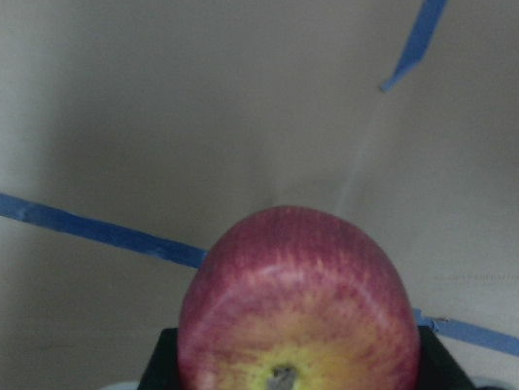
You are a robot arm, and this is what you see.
Operator: Is the apple at a distance of less than 6 centimeters from the tips of the gripper fingers?
Robot: yes
